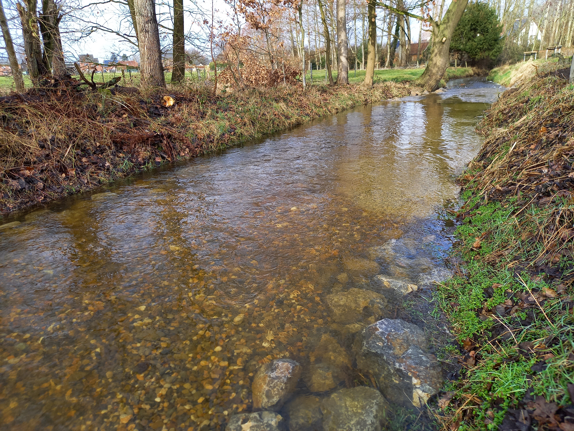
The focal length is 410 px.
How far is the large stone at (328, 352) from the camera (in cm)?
258.4
